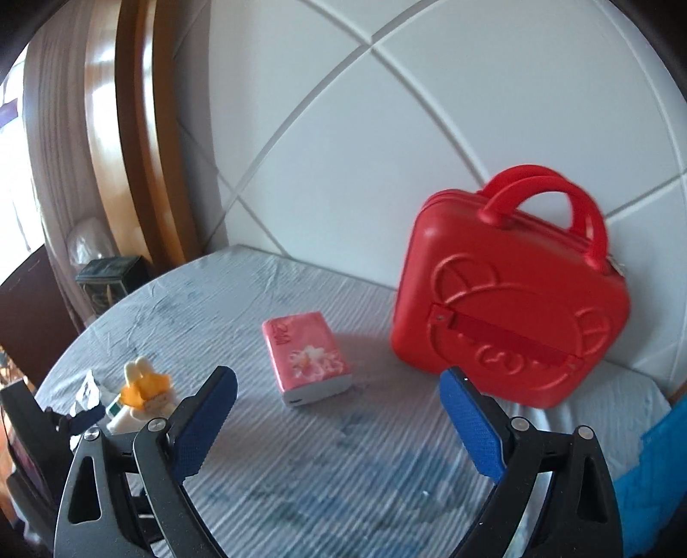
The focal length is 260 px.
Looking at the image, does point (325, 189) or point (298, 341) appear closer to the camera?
point (298, 341)

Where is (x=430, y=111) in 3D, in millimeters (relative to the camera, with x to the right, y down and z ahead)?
(133, -262, 300)

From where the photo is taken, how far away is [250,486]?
9.04 inches

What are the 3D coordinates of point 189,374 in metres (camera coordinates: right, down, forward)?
(-0.223, 0.122, 0.339)

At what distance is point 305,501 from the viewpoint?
0.222 metres

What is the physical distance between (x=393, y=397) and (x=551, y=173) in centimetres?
34.4

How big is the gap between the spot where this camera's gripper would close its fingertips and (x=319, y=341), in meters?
0.210

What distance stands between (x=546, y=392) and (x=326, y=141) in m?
0.506

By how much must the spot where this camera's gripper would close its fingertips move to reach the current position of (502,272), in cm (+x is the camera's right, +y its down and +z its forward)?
(15.3, -5.6, 8.6)

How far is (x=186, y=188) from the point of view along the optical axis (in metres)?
0.529

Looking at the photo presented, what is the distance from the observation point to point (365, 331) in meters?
0.420

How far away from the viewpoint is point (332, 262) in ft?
1.786

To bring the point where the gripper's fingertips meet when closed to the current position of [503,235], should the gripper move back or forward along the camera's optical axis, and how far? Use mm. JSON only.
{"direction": "forward", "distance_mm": 77}

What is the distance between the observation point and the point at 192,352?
1.219 ft

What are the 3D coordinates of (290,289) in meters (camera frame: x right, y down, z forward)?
(-0.090, -0.007, 0.495)

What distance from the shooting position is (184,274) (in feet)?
1.730

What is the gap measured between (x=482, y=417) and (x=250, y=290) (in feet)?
1.551

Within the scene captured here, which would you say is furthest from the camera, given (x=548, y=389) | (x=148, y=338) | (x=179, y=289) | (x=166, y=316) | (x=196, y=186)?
(x=196, y=186)

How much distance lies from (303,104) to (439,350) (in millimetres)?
436

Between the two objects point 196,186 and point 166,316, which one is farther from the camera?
point 196,186

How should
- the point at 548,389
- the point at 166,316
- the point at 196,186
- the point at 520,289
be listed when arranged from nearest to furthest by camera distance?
the point at 520,289 → the point at 548,389 → the point at 166,316 → the point at 196,186

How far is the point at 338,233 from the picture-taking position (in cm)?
49.5

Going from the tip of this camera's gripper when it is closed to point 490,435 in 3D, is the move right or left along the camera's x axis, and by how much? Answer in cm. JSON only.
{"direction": "right", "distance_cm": 4.7}

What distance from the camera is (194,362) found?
0.357 m

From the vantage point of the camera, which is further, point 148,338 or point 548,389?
point 148,338

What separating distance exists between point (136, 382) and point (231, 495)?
0.171 metres

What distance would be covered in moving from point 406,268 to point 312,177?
0.879 ft
